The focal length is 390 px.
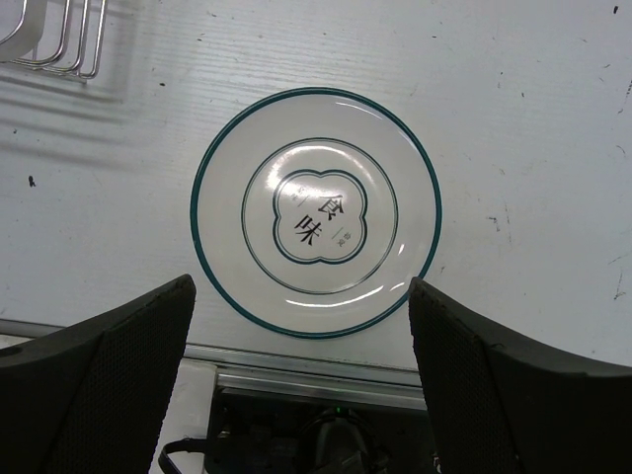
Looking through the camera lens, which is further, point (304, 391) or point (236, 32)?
point (304, 391)

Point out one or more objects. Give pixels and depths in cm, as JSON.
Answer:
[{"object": "counter", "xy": [533, 118], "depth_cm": 29.3}, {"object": "ringed plate", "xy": [316, 211], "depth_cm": 28.8}]

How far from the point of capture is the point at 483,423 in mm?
82

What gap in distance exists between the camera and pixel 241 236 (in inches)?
11.28

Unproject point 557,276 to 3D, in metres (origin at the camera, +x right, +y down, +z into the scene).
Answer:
(0.192, 0.027, 0.305)

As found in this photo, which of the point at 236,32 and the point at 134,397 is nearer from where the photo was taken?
the point at 134,397

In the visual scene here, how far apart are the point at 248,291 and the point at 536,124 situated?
0.254 metres

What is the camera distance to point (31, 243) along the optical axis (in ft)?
0.939

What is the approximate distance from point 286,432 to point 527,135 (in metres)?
0.298

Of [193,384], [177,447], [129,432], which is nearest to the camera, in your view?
[129,432]

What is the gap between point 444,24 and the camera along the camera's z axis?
28.4cm

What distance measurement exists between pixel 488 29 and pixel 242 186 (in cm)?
21.8

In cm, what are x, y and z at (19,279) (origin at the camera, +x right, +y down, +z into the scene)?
(-22.4, 2.8, 28.8)

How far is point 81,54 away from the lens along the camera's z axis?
10.85 inches

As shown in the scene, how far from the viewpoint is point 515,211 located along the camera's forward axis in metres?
0.299

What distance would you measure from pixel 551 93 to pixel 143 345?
0.326 m

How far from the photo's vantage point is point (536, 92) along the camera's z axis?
0.956ft

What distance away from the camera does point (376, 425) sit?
30.6 centimetres
